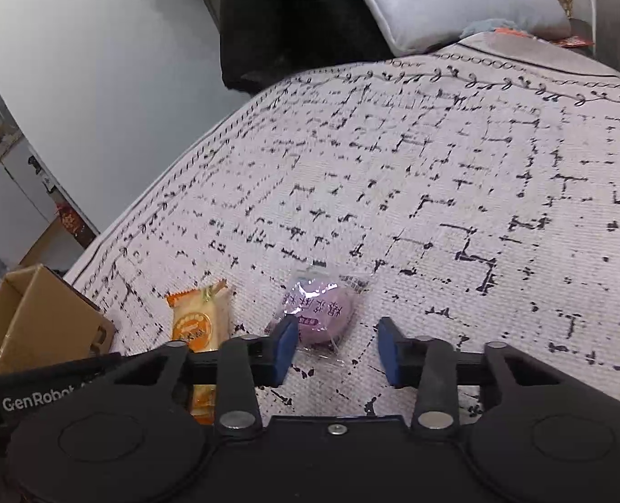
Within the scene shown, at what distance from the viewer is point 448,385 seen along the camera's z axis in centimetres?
6.7

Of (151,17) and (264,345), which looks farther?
(151,17)

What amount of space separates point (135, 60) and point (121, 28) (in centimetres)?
15.6

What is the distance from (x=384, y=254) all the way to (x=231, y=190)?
17.8 centimetres

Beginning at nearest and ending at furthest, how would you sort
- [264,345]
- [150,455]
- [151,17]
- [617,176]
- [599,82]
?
1. [150,455]
2. [264,345]
3. [617,176]
4. [599,82]
5. [151,17]

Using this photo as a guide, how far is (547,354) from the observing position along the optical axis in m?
0.115

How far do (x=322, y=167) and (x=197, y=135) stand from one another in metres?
1.250

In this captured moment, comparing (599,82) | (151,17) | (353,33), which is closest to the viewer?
(599,82)

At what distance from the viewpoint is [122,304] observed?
0.289m

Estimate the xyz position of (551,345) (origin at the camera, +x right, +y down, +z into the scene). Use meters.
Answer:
(0.105, 0.043, 0.117)

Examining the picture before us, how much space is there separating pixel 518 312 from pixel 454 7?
388 millimetres

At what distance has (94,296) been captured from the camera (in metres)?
0.320

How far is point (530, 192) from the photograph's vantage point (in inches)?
6.96

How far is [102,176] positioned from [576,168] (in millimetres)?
1382

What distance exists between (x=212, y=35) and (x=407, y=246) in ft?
4.783

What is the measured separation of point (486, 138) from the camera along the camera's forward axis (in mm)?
225

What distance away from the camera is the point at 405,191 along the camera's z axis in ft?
0.740

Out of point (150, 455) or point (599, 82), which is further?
point (599, 82)

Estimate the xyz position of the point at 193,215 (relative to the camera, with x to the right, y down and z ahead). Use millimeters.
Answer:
(-114, -34, 316)

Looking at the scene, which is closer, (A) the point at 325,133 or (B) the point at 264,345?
(B) the point at 264,345

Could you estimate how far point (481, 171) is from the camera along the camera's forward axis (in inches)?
8.13

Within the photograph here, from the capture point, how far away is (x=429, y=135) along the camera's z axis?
25.1cm

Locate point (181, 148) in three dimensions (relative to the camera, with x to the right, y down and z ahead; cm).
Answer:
(-55.1, -42.8, 131.3)
